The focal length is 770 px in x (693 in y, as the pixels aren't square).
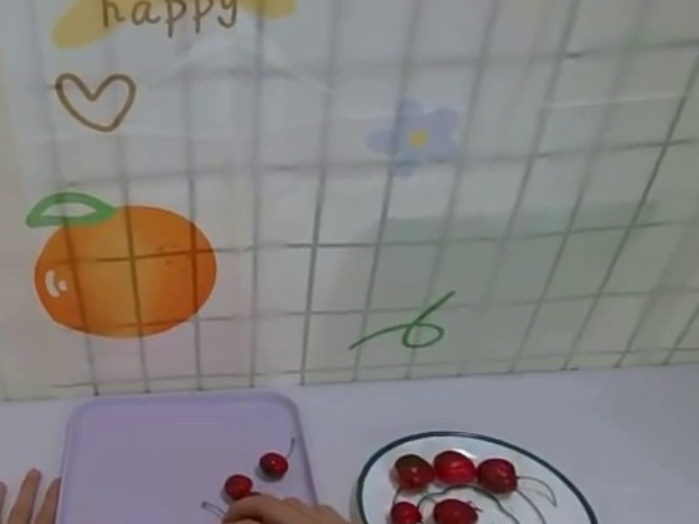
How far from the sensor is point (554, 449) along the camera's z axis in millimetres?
720

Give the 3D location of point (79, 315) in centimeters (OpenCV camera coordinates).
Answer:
(-23.9, 5.3, 66.1)

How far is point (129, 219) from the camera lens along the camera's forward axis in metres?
0.600

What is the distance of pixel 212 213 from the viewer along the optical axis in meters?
0.619

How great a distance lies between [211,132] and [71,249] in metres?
0.159

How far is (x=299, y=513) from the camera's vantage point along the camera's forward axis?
54.8cm

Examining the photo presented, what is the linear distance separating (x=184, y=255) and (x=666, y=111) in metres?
0.377

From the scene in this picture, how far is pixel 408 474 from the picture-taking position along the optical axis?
0.665 meters

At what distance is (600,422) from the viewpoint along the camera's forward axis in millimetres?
769

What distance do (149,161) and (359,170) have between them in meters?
0.161

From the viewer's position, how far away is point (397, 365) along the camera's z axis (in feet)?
2.575

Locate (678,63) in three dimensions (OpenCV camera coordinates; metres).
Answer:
(0.220, -0.152, 0.615)

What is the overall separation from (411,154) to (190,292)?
0.223 meters

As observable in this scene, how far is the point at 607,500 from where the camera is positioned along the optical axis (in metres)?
0.672

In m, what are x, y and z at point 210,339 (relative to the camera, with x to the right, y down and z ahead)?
(-0.128, 0.080, 0.711)

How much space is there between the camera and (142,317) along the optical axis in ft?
2.205

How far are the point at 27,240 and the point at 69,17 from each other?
8.16 inches
